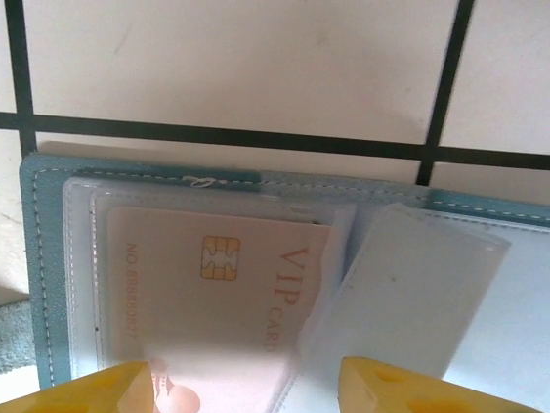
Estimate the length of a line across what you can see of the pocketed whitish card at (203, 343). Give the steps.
Real size ~ 5.0 cm
Edges: (101, 334), (294, 352)
Size in the image = sqrt((294 - 101)**2 + (352 - 334)**2) = 194 px
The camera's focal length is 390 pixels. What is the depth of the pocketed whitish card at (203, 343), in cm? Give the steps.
Distance = focal length * real size / size in the image = 390 * 5.0 / 194 = 10.1 cm
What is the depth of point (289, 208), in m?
0.090
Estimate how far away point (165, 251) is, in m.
0.090
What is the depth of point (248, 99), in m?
0.092
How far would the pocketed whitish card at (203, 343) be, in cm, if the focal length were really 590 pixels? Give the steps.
Distance = focal length * real size / size in the image = 590 * 5.0 / 194 = 15.2 cm
